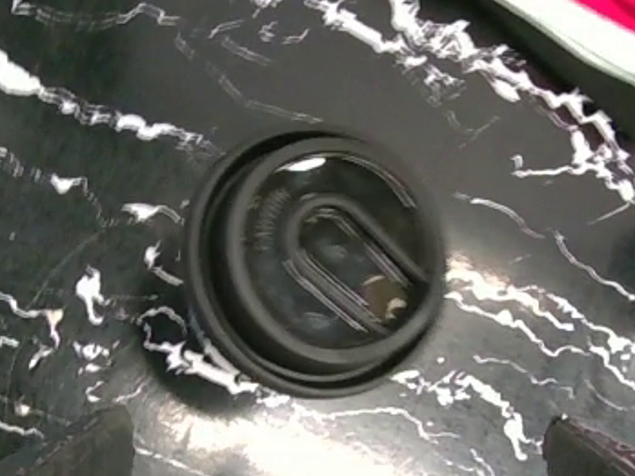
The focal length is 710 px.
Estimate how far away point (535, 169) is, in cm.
38.3
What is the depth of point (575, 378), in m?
0.371
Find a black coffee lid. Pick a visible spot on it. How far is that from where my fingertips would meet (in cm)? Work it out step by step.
Where the fingertips would meet: at (342, 433), depth ≈ 14.9 cm
Black coffee lid: at (315, 284), depth ≈ 21.2 cm
Ahead = object depth - fingertip depth = 21.2 - 14.9 = 6.3 cm
Right of the fingertips ≈ -0.9 cm
Down from the fingertips ≈ -3.6 cm
Total distance = √(ahead² + right² + down²) = √(6.3² + (-0.9)² + (-3.6)²) = 7.3 cm
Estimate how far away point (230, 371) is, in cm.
31.3
